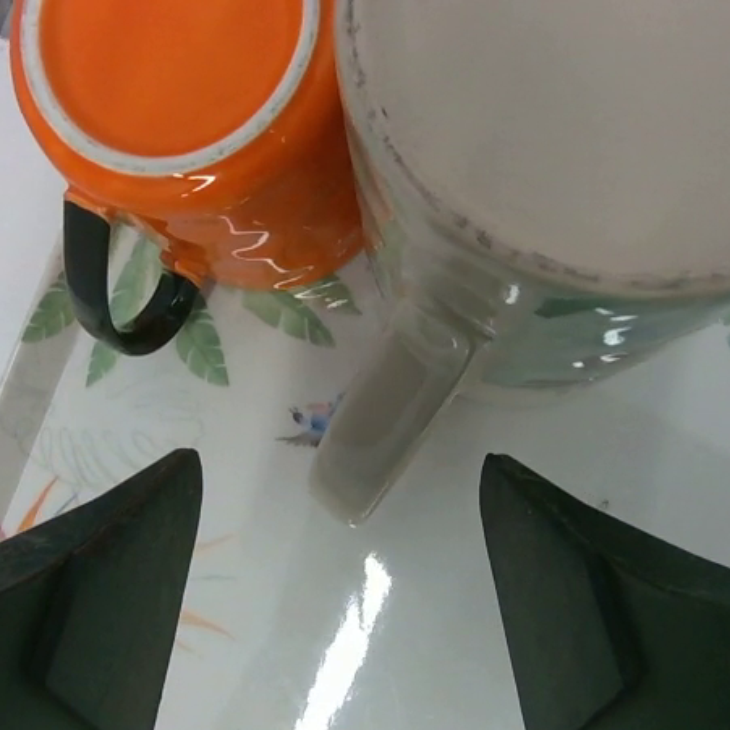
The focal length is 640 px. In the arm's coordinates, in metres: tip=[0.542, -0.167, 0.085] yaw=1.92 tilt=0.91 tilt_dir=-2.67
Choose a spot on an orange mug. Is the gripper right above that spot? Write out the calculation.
Orange mug: pixel (188, 125)
Going straight down, the gripper lands at: (374, 447)
Error right in the image ≈ -0.031 m
Error up in the image ≈ 0.075 m
Image right, in the arm's axes = (cos(yaw), sin(yaw)) = (cos(1.92), sin(1.92)) = (-0.342, 0.940)
Image up, in the arm's axes = (-sin(yaw), cos(yaw)) = (-0.940, -0.342)
Move = error right · image right + error up · image up = -0.031 · (-0.342, 0.940) + 0.075 · (-0.940, -0.342) = (-0.060, -0.055) m
New position = tip + move = (0.542, -0.167) + (-0.060, -0.055) = (0.482, -0.222) m
Length of the move = √((-0.060)² + (-0.055)²) = 0.081 m
Lined up (within 0.02 m)? 0.081 ≥ 0.02, so no
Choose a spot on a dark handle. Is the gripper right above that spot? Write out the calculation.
Dark handle: pixel (156, 324)
Going straight down, the gripper lands at: (374, 447)
Error right in the image ≈ -0.071 m
Error up in the image ≈ 0.041 m
Image right, in the arm's axes = (cos(yaw), sin(yaw)) = (cos(1.92), sin(1.92)) = (-0.342, 0.940)
Image up, in the arm's axes = (-sin(yaw), cos(yaw)) = (-0.940, -0.342)
Move = error right · image right + error up · image up = -0.071 · (-0.342, 0.940) + 0.041 · (-0.940, -0.342) = (-0.014, -0.081) m
New position = tip + move = (0.542, -0.167) + (-0.014, -0.081) = (0.528, -0.248) m
Length of the move = √((-0.014)² + (-0.081)²) = 0.082 m
Lined up (within 0.02 m)? 0.082 ≥ 0.02, so no
